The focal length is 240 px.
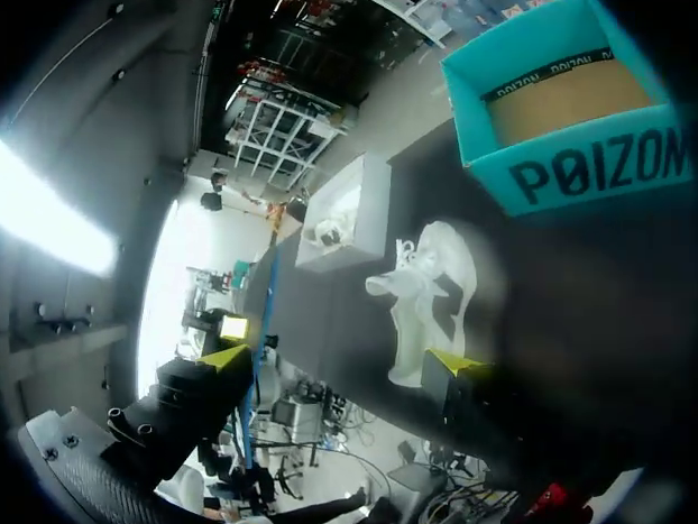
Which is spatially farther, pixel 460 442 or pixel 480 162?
pixel 460 442

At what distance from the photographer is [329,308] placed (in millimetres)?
770

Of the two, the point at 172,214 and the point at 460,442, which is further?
the point at 172,214

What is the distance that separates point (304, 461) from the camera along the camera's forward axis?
75.72 inches

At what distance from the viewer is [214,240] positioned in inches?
159.07

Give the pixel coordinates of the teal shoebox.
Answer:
(556, 118)

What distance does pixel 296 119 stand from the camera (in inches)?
133.29

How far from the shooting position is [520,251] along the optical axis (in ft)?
0.981

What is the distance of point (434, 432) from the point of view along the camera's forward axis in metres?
0.326

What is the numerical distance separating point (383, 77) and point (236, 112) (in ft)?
9.447

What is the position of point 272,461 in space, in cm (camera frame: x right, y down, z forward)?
(-104.0, 278.8, 229.5)

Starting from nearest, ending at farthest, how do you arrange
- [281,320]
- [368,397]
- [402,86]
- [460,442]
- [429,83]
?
[460,442] < [368,397] < [281,320] < [429,83] < [402,86]

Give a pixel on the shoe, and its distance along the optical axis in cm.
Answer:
(429,287), 34.0 cm

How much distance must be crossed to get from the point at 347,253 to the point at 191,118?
4586 mm

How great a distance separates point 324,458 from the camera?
66.40 inches

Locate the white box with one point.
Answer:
(350, 212)

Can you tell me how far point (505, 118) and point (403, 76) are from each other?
278.3 cm

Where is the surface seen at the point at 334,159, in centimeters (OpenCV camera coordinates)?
(-20.4, -155.2, 336.7)

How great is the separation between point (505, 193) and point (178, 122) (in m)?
4.792

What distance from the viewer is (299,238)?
124.0cm
